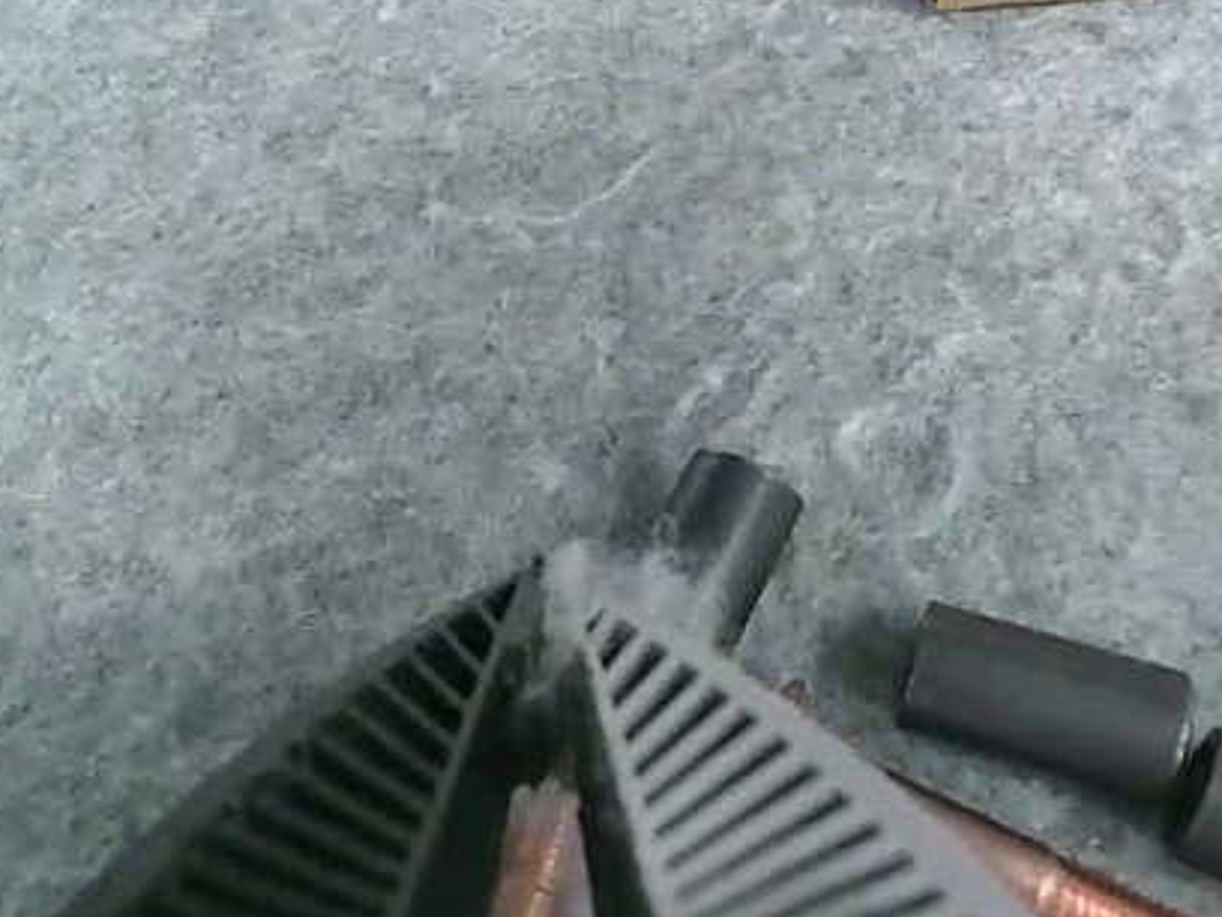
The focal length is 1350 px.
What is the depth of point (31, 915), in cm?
18.7
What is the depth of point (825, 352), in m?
0.21
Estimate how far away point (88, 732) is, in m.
0.20
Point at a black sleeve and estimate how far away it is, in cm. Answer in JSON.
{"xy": [720, 531], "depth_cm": 18.5}
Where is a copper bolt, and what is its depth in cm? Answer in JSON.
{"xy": [525, 876], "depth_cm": 17.4}
